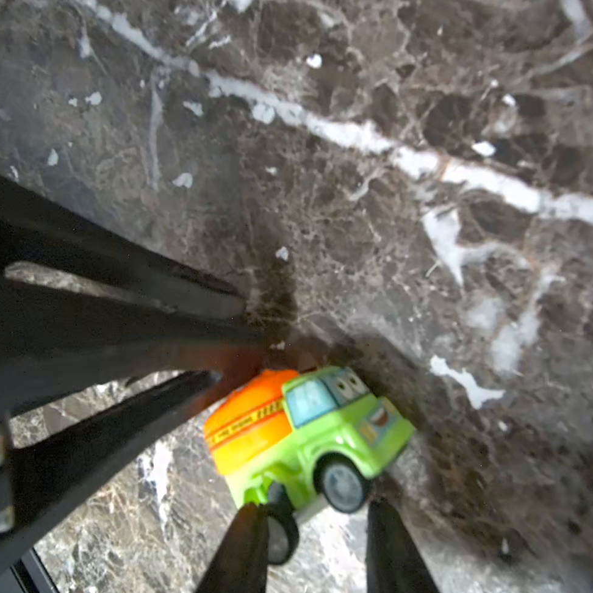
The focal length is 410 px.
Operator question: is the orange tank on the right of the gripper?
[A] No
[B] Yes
A
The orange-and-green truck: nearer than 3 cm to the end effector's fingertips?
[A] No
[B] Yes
B
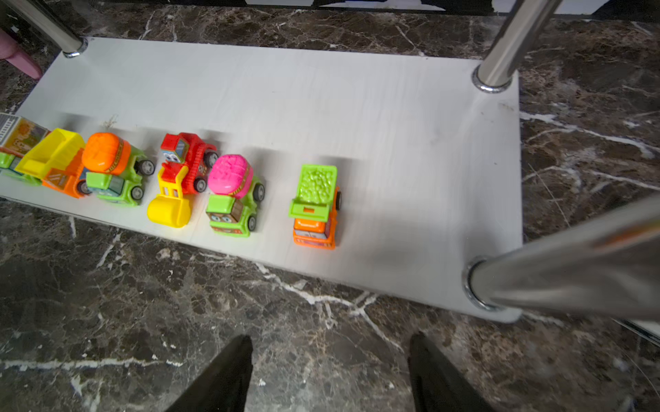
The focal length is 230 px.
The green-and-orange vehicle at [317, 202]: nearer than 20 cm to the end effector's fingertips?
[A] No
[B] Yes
B
